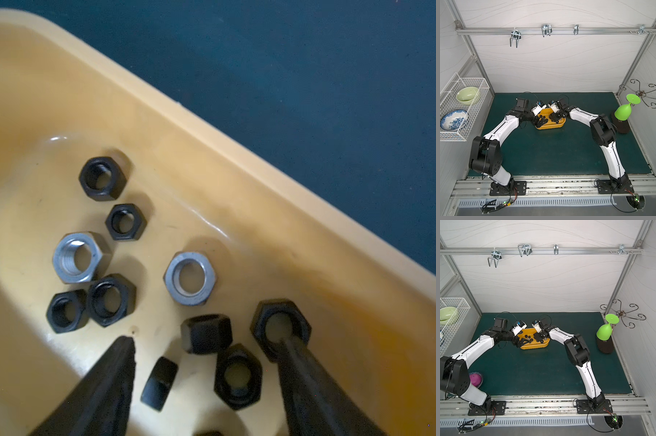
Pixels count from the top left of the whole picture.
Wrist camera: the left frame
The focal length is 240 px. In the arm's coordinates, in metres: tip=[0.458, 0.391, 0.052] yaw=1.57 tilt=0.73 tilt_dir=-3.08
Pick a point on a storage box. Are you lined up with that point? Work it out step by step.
Storage box: at (208, 223)
Spot straight below the gripper: (205, 344)
Offset right in the picture ≈ 0.001 m
Offset up in the picture ≈ 0.054 m
Picture right, in the arm's axes = (cos(yaw), sin(yaw)) = (cos(1.57), sin(1.57)) = (0.001, 1.000)
Picture up, in the arm's axes = (-sin(yaw), cos(yaw)) = (-1.000, 0.001)
Move = offset right × picture right + offset up × picture up = 0.001 × (0.001, 1.000) + 0.054 × (-1.000, 0.001) = (-0.054, 0.001) m
Target = tip + move = (0.458, 0.391) + (-0.054, 0.001) = (0.404, 0.392) m
Distance to move = √((-0.054)² + 0.001²) = 0.054 m
Lined up (within 0.02 m)? 0.054 ≥ 0.02, so no
